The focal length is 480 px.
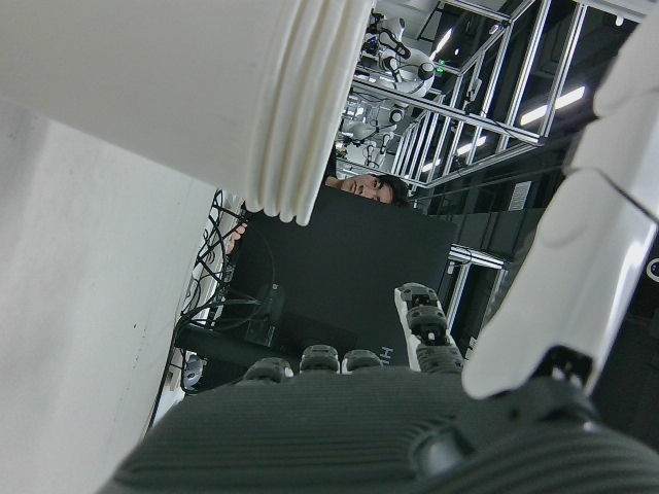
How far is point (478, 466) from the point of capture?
2.95 inches

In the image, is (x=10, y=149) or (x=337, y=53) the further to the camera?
(x=10, y=149)

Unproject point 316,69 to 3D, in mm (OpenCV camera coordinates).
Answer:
(-4, -49, 128)

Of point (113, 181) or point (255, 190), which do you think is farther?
point (113, 181)

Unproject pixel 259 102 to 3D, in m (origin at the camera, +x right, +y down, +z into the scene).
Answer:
(-0.019, -0.041, 0.131)

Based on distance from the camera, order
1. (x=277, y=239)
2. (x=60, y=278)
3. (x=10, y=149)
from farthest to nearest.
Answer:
(x=277, y=239)
(x=60, y=278)
(x=10, y=149)

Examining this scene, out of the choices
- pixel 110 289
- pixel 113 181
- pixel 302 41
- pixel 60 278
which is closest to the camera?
pixel 302 41

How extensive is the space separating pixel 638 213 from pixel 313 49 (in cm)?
8.8

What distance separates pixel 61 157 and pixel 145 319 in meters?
0.239

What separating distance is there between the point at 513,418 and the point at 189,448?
0.056m

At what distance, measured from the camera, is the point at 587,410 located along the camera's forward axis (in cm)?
7.4

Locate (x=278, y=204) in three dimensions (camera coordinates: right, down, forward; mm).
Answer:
(-17, -15, 156)

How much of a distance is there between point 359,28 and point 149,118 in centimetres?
6.8

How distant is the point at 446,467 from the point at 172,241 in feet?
1.348

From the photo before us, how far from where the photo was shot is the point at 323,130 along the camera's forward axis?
0.443 ft

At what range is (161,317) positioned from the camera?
0.488m

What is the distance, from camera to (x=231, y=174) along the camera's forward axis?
0.149 m

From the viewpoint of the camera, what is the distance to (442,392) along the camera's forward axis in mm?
99

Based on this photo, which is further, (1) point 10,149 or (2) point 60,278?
(2) point 60,278

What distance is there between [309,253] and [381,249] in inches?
4.41

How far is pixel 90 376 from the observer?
1.133ft

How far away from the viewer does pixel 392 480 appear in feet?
0.259

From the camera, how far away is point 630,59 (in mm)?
86
